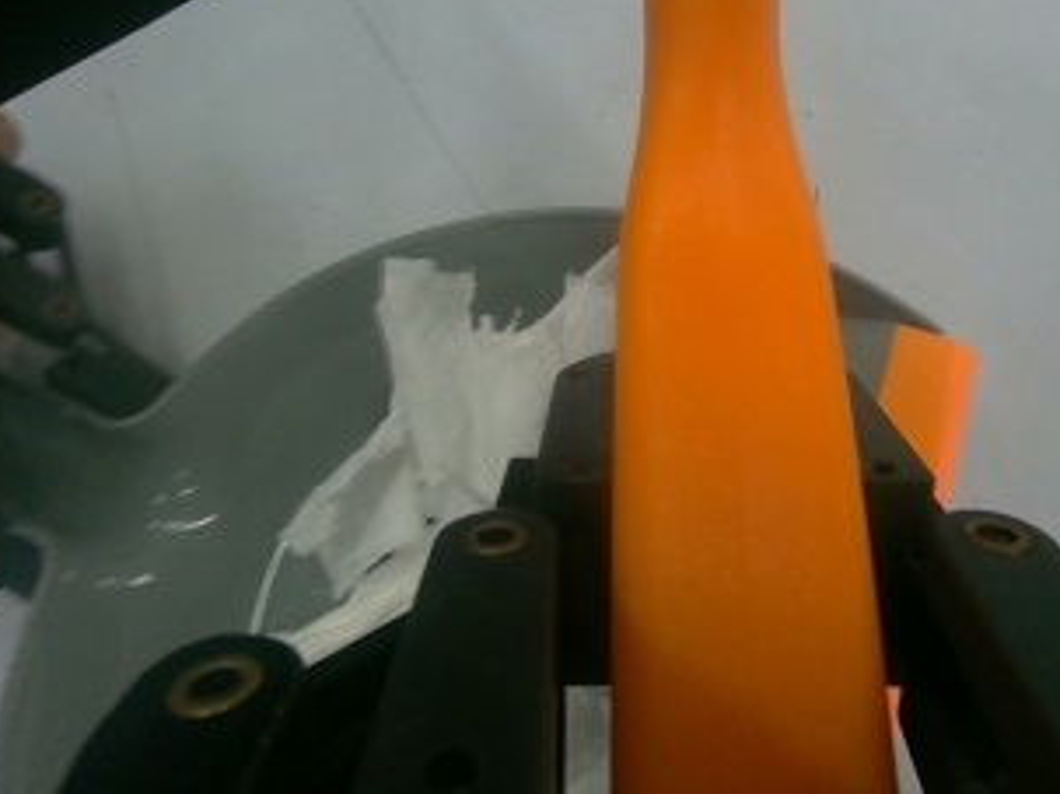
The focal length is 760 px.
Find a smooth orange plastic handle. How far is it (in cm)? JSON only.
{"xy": [750, 669], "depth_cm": 6.5}
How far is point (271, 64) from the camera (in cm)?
25.5
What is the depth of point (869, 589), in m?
0.070
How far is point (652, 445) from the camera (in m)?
0.075
